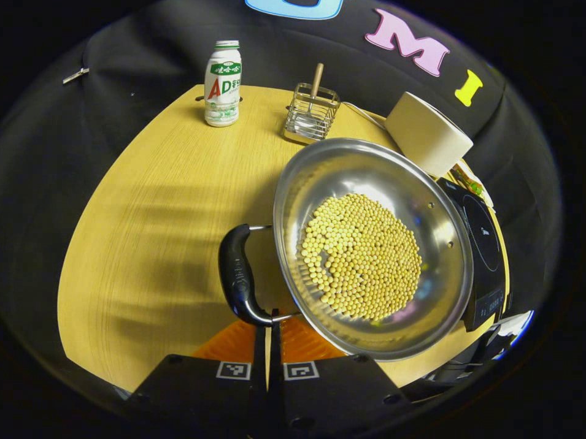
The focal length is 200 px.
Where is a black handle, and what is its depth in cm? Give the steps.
Position in the image: (236, 277)
Opposite edges: (221, 284), (253, 276)
Apparent size = sqrt((253 - 221)^2 + (284 - 276)^2) = 33 px
Physical size ≈ 2.0 cm
Distance = focal length * physical size / apparent size = 200 * 2.0 / 33 = 12.1 cm
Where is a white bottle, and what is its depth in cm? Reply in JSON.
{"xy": [220, 96], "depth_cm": 24.8}
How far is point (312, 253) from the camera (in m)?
0.21
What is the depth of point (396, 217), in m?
0.25
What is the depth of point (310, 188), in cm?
23.4
